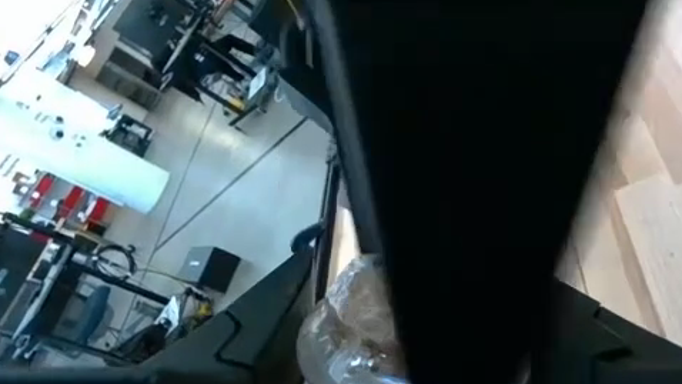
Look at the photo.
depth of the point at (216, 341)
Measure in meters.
0.07 m
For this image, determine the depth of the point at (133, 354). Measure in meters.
3.24 m
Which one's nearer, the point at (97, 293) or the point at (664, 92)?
the point at (664, 92)
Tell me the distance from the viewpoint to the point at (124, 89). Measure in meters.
5.16 m
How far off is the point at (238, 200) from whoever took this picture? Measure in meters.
4.08 m
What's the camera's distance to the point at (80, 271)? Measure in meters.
3.35 m
